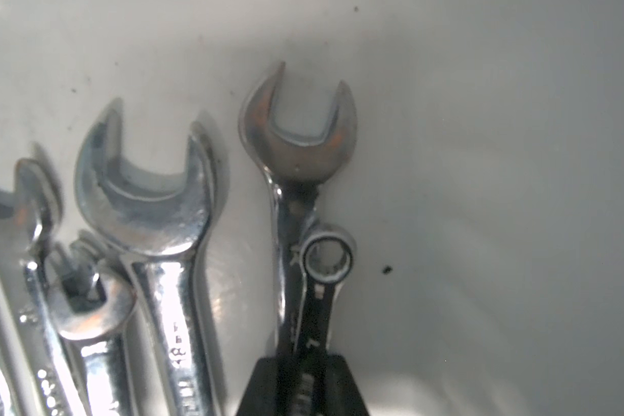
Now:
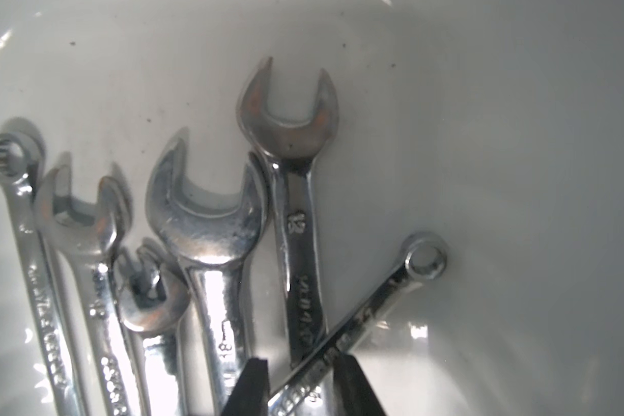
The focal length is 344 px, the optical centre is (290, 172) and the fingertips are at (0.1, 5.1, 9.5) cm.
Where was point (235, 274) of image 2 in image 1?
[186, 266]
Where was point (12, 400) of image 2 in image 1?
out of view
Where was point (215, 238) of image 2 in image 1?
[158, 225]
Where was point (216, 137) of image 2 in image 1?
[154, 108]
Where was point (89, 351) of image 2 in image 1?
[24, 363]
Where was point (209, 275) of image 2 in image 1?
[155, 269]
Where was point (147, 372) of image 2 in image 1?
[89, 385]
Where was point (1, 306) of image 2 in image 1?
out of view
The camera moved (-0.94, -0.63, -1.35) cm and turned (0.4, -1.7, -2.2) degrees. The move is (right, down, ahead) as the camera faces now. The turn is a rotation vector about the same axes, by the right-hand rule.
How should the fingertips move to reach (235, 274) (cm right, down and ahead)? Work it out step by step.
Same point in image 1: (186, 266)
Lens distortion: small
With the camera's turn undone = (186, 266) rotated by (-0.4, 1.7, 2.2) degrees = (193, 264)
Disparity in x = 193 − 235 = -42 px
Pixels from centre = 193 − 290 = -97 px
Depth = (focal length × move right − pixels from centre × move ahead) / disparity = (344 × (-0.94) − (-97) × (-1.35)) / (-42) = (-323.36 − 130.95) / (-42) = -454.31 / (-42) = 10.8 cm
Right of the camera ≈ -1.8 cm
Down from the camera ≈ 3.0 cm
Offset = (right, down, depth) − fingertips = (-1.8, 3.0, 10.8) − (0.1, 5.1, 9.5) = (-1.9, -2.1, 1.3) cm
Between the fingers? no
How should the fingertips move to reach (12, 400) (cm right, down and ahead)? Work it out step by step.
Same point in image 1: out of view, so can't triangulate
Depth by eye ≈ 11.6 cm
Right of the camera ≈ -9.4 cm
Down from the camera ≈ 7.2 cm
Offset = (right, down, depth) − fingertips = (-9.4, 7.2, 11.6) − (0.1, 5.1, 9.5) = (-9.5, 2.1, 2.1) cm
Between the fingers? no
